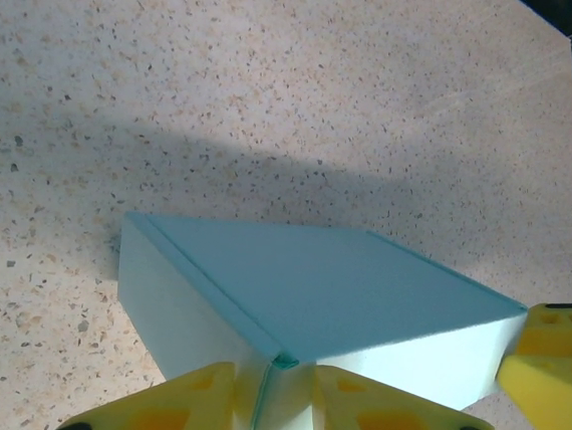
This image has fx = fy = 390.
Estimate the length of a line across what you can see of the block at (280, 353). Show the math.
Physical span ≈ 14.5 cm
Edges: (144, 343), (496, 369)
Span in pixels = √((496 - 144)² + (369 - 343)²) = 353 px
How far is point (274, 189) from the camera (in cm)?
23.7
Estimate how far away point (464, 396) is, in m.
0.155
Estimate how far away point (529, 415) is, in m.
0.161
